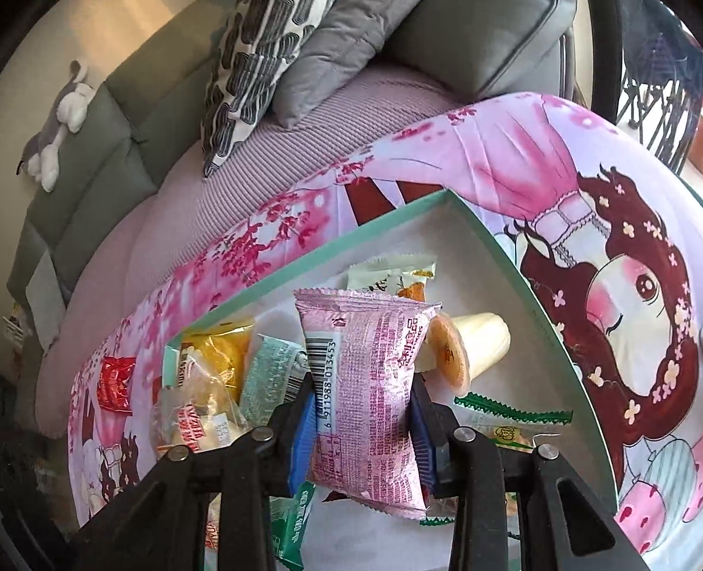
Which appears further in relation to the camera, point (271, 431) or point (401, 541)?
point (401, 541)

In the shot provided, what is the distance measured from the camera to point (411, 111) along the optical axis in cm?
32.4

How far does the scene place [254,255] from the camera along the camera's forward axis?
0.912 ft

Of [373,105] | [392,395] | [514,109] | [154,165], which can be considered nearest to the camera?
[392,395]

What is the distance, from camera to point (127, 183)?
2.344 ft

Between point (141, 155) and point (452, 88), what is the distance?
0.940m

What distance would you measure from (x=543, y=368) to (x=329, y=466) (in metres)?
0.126

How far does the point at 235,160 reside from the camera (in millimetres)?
403

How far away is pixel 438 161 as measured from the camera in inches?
9.52

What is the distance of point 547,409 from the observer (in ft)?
0.391

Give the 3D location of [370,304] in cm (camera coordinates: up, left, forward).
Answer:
(-0.8, -0.8, 11.9)

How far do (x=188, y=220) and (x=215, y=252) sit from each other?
5.75 inches

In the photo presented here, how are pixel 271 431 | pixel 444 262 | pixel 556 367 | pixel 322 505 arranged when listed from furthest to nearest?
1. pixel 444 262
2. pixel 322 505
3. pixel 556 367
4. pixel 271 431

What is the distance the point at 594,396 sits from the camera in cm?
11.0

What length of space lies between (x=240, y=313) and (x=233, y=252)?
9.6 cm

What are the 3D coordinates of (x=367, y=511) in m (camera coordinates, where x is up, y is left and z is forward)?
(-0.136, -0.009, 0.132)

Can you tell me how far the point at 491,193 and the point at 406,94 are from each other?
0.237m

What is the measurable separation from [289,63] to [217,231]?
271 mm

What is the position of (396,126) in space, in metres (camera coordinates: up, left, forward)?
(0.201, -0.055, 0.318)

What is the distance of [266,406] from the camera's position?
16.2 cm

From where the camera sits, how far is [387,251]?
0.703 feet

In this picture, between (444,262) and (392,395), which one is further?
(444,262)

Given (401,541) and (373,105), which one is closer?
(401,541)
